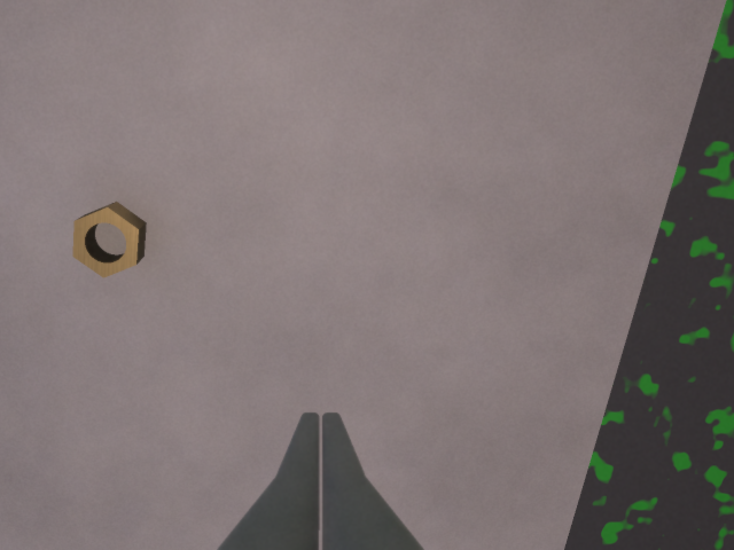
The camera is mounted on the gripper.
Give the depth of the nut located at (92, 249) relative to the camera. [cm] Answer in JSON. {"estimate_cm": 20.7}
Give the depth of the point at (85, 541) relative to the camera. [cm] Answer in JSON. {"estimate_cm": 24.2}
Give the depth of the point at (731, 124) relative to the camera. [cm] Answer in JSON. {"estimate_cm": 21.7}
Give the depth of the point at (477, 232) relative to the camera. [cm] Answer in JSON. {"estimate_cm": 22.0}
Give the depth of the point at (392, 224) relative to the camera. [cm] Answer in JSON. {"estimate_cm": 21.8}
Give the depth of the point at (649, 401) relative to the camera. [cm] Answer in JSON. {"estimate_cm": 24.2}
